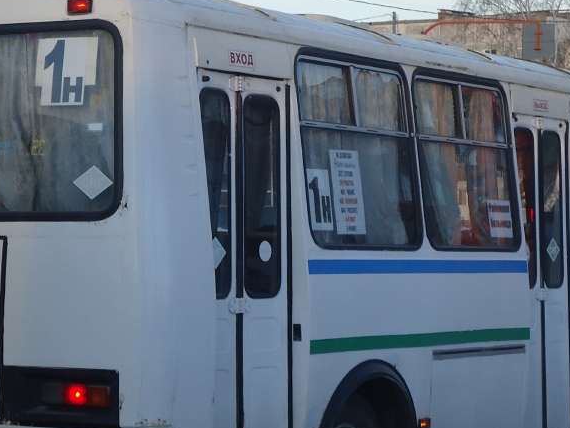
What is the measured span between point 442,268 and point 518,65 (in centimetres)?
192

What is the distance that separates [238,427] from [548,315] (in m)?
3.39

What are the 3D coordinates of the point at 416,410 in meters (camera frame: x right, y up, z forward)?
(0.70, -1.05, 8.19)

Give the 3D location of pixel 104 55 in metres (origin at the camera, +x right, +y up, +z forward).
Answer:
(-0.79, 0.69, 6.59)

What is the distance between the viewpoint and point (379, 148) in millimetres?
8177

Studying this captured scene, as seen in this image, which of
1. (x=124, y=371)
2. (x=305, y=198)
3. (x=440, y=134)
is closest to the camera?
(x=124, y=371)

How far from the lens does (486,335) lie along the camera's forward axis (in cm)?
892

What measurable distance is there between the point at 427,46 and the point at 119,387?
3.50m

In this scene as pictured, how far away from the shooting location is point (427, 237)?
843cm

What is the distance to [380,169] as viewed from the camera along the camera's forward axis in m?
8.13

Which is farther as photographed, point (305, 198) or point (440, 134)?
point (440, 134)

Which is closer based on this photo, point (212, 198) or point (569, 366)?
point (212, 198)

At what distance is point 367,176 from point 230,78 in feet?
4.11

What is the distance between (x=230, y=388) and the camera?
6.80 m

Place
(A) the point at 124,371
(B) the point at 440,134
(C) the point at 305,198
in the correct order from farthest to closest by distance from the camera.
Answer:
(B) the point at 440,134, (C) the point at 305,198, (A) the point at 124,371

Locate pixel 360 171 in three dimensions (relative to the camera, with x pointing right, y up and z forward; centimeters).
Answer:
(39, 22, 795)

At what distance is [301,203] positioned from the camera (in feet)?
24.2

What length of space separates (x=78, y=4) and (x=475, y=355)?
344 cm

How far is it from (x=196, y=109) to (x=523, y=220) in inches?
132

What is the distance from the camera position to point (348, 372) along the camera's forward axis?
7.62 m

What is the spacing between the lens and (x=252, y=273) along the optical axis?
7022 millimetres

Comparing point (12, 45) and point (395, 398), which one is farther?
point (395, 398)

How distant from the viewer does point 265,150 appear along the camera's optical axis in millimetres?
7239
